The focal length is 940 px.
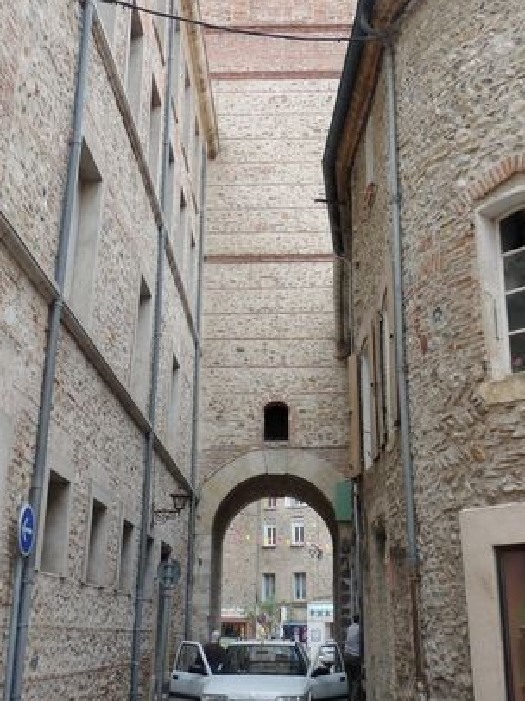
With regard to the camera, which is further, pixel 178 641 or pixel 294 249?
pixel 294 249

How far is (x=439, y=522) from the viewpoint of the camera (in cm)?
810

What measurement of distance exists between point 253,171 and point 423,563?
55.6ft

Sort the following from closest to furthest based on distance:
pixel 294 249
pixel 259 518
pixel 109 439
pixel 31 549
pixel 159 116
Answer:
pixel 31 549 < pixel 109 439 < pixel 159 116 < pixel 294 249 < pixel 259 518

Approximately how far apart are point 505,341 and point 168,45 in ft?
35.0

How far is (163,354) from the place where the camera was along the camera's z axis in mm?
16168

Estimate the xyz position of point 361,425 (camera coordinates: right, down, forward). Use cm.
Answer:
(138, 104, 1317)

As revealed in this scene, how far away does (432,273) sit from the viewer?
337 inches

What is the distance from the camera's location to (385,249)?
412 inches

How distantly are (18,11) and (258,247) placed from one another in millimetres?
15734

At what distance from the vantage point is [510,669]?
7.06 metres

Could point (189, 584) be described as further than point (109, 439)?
Yes

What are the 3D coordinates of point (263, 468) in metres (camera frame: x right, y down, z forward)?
(0.02, 2.64, 21.36)

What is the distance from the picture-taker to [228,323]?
2235 centimetres

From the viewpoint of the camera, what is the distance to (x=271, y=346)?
22.2 m

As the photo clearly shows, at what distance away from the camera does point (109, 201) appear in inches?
440

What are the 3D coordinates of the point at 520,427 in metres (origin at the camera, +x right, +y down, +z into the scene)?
(1.98, 0.58, 7.26)

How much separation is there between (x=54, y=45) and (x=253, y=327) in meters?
14.0

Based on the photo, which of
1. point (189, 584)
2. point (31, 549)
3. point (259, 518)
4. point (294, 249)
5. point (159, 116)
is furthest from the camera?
point (259, 518)

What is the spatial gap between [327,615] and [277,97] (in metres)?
22.5

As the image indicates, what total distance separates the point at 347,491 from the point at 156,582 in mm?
5814

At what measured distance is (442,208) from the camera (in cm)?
852

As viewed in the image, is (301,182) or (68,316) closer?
(68,316)
